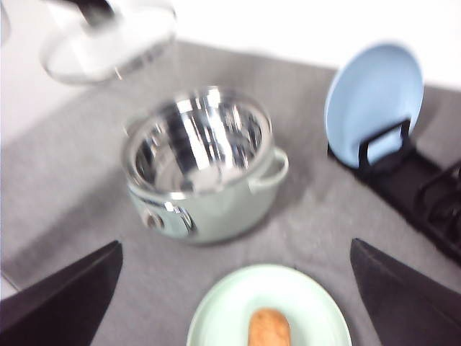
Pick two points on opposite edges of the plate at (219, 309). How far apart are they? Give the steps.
True size ~ 18.1 cm
Opposite edges: (199, 305), (336, 305)
Apparent size = 336 - 199 = 137 px
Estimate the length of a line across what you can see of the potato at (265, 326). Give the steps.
True size ~ 4.8 cm
Opposite edges: (249, 326), (289, 326)
Apparent size = 289 - 249 = 40 px
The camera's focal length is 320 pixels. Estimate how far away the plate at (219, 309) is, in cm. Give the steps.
Distance from the camera = focal length * true size / apparent size = 320 * 18.1 / 137 = 42.3 cm
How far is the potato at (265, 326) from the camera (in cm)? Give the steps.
Distance from the camera = focal length * true size / apparent size = 320 * 4.8 / 40 = 38.4 cm
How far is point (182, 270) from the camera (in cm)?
50.9
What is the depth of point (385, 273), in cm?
9.2
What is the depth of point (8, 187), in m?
0.71
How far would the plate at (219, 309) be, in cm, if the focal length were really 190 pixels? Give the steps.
Distance from the camera = focal length * true size / apparent size = 190 * 18.1 / 137 = 25.1 cm
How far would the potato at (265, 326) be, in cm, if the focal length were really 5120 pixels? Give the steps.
Distance from the camera = focal length * true size / apparent size = 5120 * 4.8 / 40 = 614.4 cm
